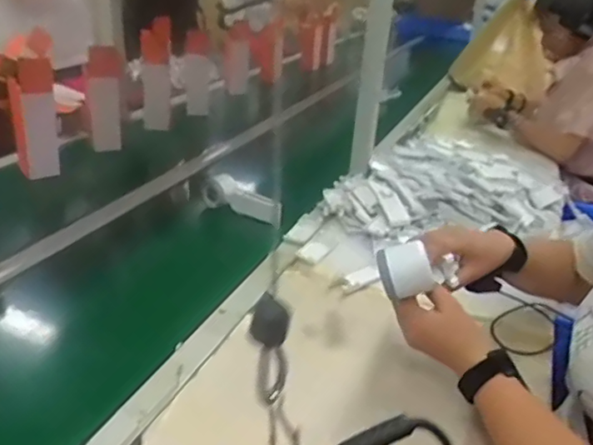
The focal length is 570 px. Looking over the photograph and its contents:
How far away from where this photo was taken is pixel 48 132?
3.798 ft

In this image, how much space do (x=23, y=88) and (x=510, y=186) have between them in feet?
3.332

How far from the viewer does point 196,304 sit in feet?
4.171

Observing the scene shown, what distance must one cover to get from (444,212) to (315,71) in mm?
1575

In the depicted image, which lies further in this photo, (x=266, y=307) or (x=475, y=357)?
(x=475, y=357)

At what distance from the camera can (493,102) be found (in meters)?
1.812

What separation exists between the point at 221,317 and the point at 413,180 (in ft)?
1.984

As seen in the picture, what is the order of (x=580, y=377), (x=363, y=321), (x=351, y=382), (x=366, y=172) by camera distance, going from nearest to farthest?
(x=580, y=377) < (x=351, y=382) < (x=363, y=321) < (x=366, y=172)

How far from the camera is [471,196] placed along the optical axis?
44.26 inches

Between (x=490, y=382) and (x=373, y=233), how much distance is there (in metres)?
0.429

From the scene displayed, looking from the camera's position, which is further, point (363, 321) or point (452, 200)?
point (452, 200)

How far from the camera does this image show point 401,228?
102.2 centimetres

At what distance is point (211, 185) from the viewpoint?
1.114 m

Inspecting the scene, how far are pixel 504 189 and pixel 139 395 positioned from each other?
879mm

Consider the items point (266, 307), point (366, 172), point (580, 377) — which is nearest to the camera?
point (266, 307)

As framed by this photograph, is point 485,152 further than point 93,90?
Yes

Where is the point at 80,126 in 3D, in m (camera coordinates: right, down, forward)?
(-0.533, -0.237, 1.413)

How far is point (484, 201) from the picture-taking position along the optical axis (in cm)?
113.4

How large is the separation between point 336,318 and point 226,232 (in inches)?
16.32

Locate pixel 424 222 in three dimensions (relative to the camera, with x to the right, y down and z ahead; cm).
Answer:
(23.8, -0.1, 106.6)

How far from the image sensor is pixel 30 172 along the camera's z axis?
1.163 meters

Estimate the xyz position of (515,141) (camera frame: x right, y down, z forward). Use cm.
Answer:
(69.3, -25.6, 181.0)

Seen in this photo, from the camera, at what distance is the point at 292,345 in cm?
74.5
